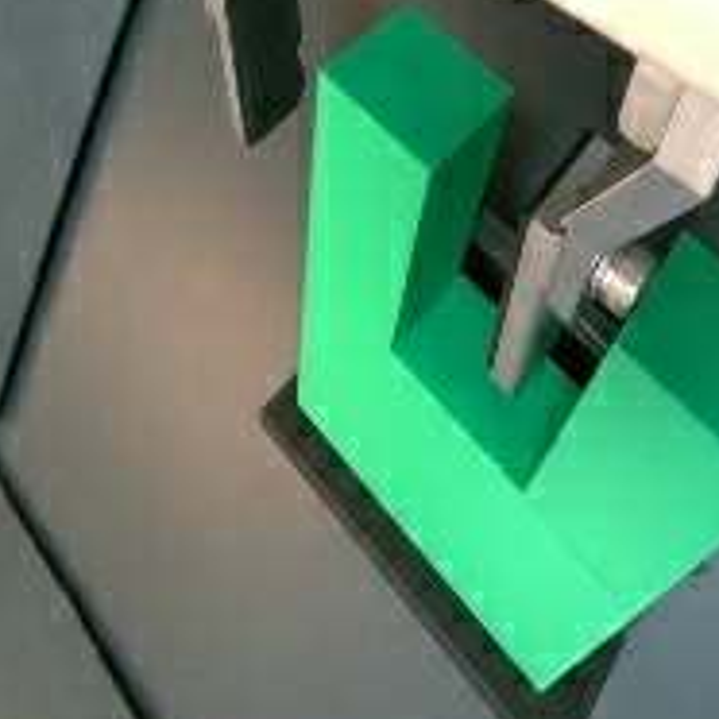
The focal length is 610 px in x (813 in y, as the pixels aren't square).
What distance separates the dark fixture located at (403, 566) from the camera? Measure in inches. Return JSON.
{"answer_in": 7.3}
What distance separates the point at (632, 705) from the camera? Measure in inches. Return JSON.
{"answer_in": 7.6}
What distance separates the point at (678, 164) from the camera? Measure in inches. Return JSON.
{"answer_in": 3.3}
